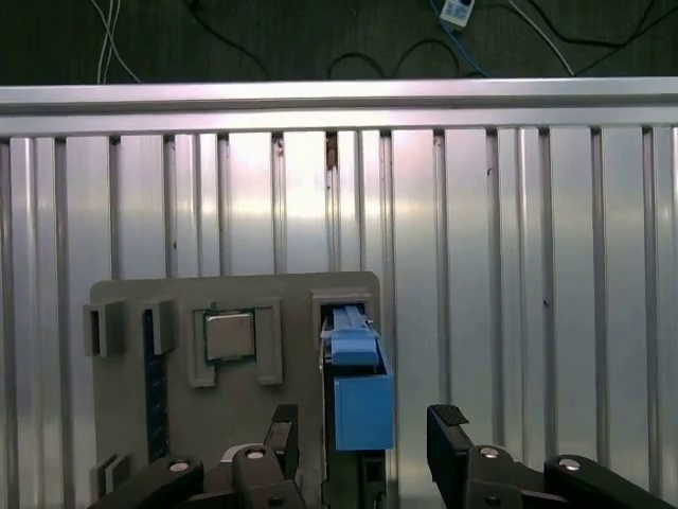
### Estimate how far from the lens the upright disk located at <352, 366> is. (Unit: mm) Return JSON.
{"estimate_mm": 152}

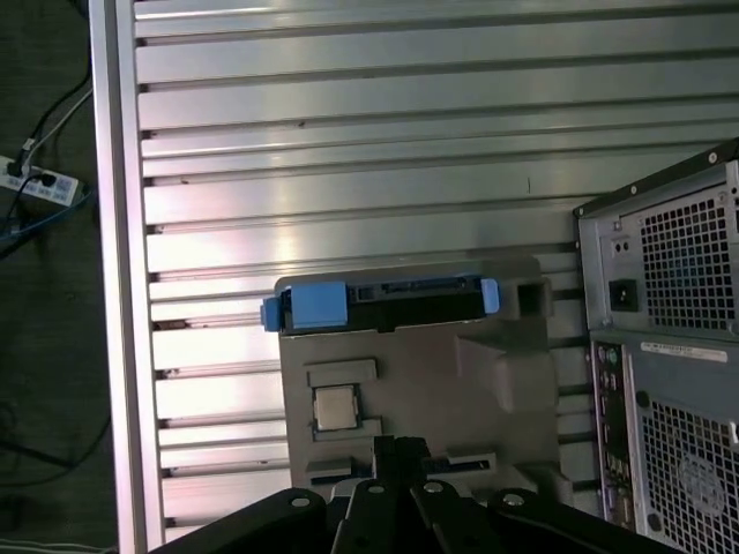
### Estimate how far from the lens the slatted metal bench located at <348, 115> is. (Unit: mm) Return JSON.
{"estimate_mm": 387}

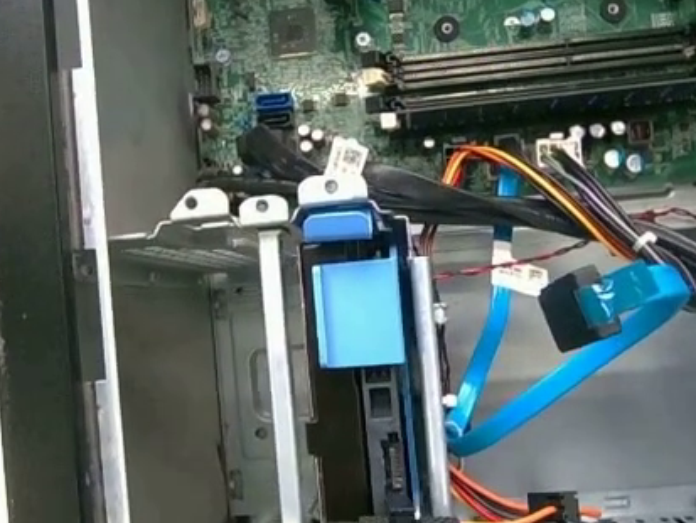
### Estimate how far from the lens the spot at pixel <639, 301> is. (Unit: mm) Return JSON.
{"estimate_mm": 195}

